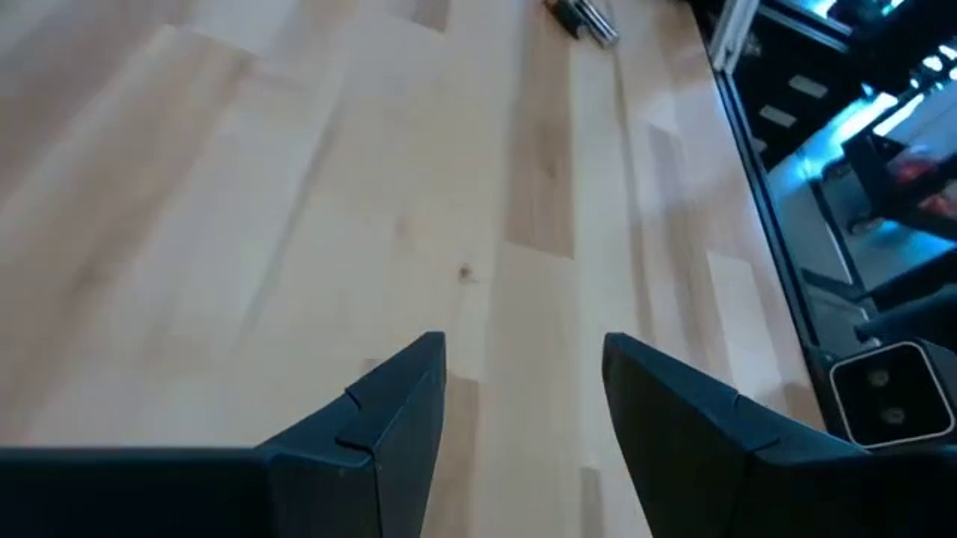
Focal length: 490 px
Centering the tool tip on the silvery-grey battery calls for a sideways translation of eight centimetres to the right.
